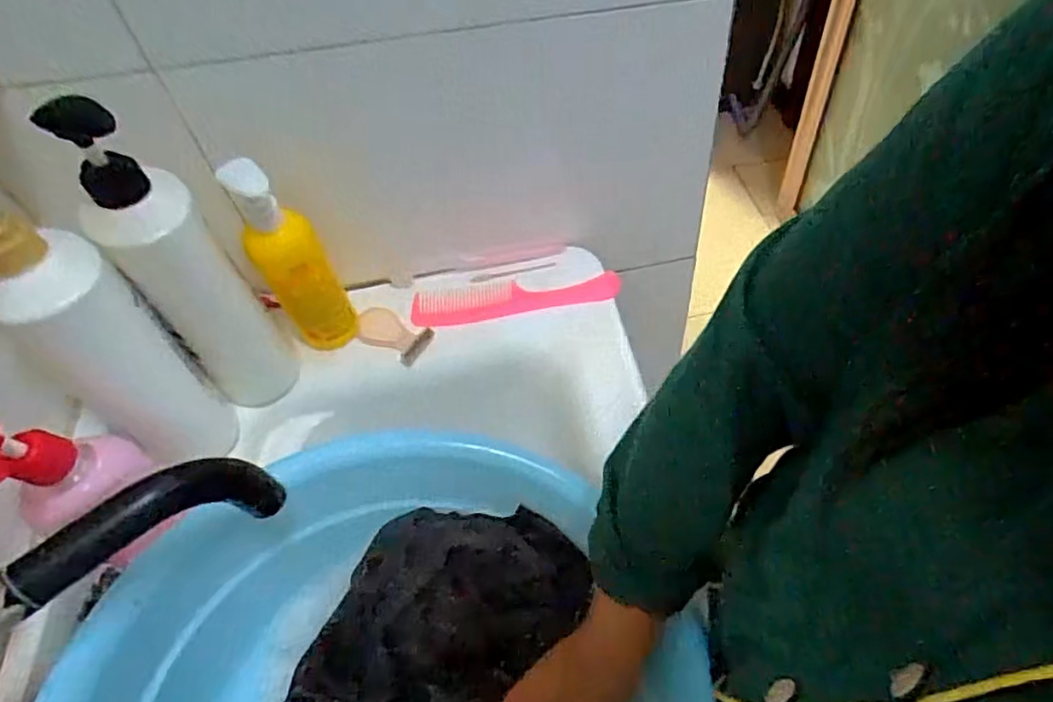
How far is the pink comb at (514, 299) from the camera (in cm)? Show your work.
Opposite edges: (411, 313), (620, 284)
Physical size across the line of sight ≈ 21.6 cm
Apparent size = √((620 - 411)² + (313 - 284)²) = 211 px
Focal length ≈ 630 px
Distance = focal length × physical size / apparent size = 630 × 21.6 / 211 = 64.5 cm
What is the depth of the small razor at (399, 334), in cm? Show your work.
Opposite edges: (358, 315), (426, 349)
Physical size across the line of sight ≈ 7.5 cm
Apparent size = √((426 - 358)² + (349 - 315)²) = 76 px
Distance = focal length × physical size / apparent size = 630 × 7.5 / 76 = 62.2 cm
